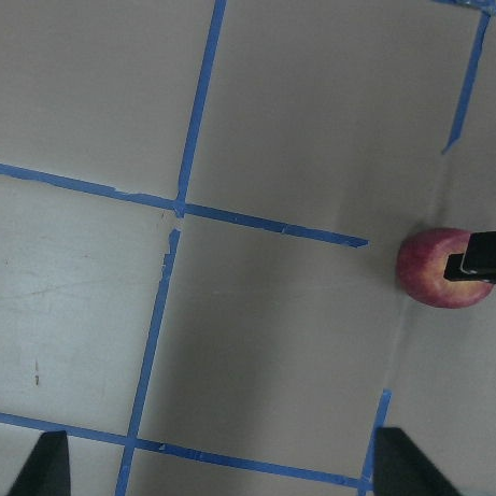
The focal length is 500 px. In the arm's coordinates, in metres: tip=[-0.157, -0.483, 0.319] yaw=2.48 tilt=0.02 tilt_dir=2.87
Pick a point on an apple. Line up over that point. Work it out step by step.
Apple: pixel (426, 250)
Where the gripper would land: (186, 287)
Gap right in the picture ~ 0.207 m
Gap up in the picture ~ 0.038 m
Picture right, in the arm's axes = (cos(yaw), sin(yaw)) = (cos(2.48), sin(2.48)) = (-0.789, 0.614)
Picture up, in the arm's axes = (-sin(yaw), cos(yaw)) = (-0.614, -0.789)
Move = gap right * picture right + gap up * picture up = 0.207 * (-0.789, 0.614) + 0.038 * (-0.614, -0.789) = (-0.187, 0.097) m
Target = tip + move = (-0.157, -0.483) + (-0.187, 0.097) = (-0.344, -0.386) m
Length of the move = sqrt((-0.187)**2 + 0.097**2) = 0.211 m
Already lined up (within 0.02 m)? 0.211 >= 0.02, so no
